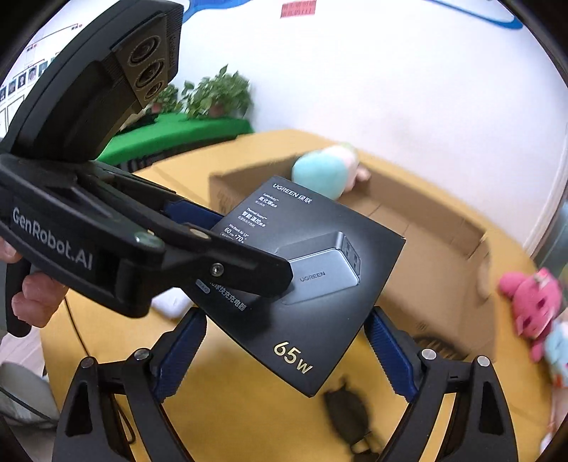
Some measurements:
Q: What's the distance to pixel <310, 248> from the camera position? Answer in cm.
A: Estimated at 11.5 cm.
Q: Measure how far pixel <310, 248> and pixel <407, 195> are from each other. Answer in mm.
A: Around 427 mm.
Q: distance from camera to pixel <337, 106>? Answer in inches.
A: I'd say 33.7 in.
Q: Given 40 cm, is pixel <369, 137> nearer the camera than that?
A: No
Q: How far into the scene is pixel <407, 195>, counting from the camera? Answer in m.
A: Close to 0.428 m.
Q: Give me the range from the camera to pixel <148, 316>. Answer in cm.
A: It's 21.5 cm away.
